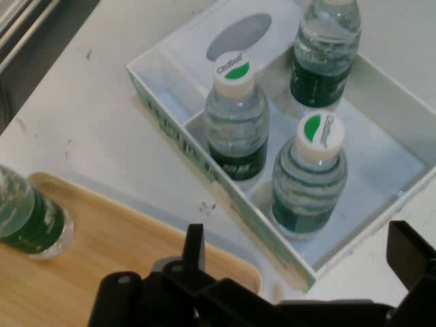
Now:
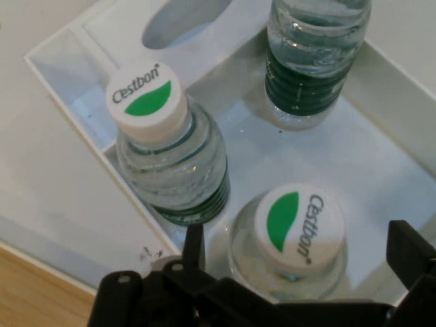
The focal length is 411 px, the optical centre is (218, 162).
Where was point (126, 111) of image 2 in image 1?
[225, 76]
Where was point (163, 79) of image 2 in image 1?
[245, 60]
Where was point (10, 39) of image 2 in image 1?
[99, 60]
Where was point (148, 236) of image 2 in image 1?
[205, 194]
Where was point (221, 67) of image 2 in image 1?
[260, 73]
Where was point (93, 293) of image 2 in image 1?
[168, 230]
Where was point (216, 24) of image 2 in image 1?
[258, 45]
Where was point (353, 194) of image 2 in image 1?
[353, 165]
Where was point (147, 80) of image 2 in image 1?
[236, 61]
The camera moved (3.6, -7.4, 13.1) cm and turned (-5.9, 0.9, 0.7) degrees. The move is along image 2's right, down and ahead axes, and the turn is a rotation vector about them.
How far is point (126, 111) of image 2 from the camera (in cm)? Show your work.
Same point in image 1: (225, 76)
Lens distortion: small
With the camera's turn undone = (225, 76) rotated by (5.9, -0.9, -0.7) degrees = (217, 31)
Disparity in x = 217 - 126 = 91 px
Pixels from centre = 217 - 218 = -1 px
Depth = (focal length × move right - pixels from centre × move ahead) / disparity = (411 × 3.6 - (-1) × 13.1) / 91 = (1479.6 - (-13.1)) / 91 = 1492.7 / 91 = 16.4 cm
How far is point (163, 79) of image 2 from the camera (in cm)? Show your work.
Same point in image 1: (245, 60)
Lens distortion: small
With the camera's turn undone = (245, 60) rotated by (5.9, -0.9, -0.7) degrees = (238, 14)
Disparity in x = 238 - 163 = 75 px
Pixels from centre = 238 - 218 = 20 px
Depth = (focal length × move right - pixels from centre × move ahead) / disparity = (411 × 3.6 - 20 × 13.1) / 75 = (1479.6 - 262) / 75 = 1217.6 / 75 = 16.2 cm
